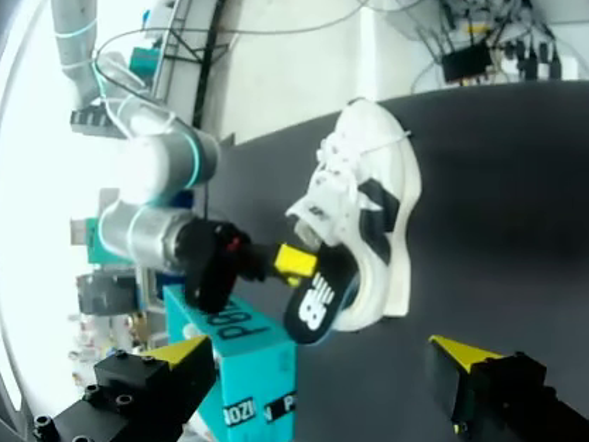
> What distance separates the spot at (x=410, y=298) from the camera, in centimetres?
34.7
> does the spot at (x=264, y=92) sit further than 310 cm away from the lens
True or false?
False
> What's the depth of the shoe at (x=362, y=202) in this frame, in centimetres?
32.1
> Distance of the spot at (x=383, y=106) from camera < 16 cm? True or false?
False
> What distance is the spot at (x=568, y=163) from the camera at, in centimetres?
19.5
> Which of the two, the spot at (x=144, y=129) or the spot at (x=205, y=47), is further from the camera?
spot at (x=205, y=47)
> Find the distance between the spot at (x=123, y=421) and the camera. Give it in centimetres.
5.0
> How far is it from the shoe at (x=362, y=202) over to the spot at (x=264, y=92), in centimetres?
205.6
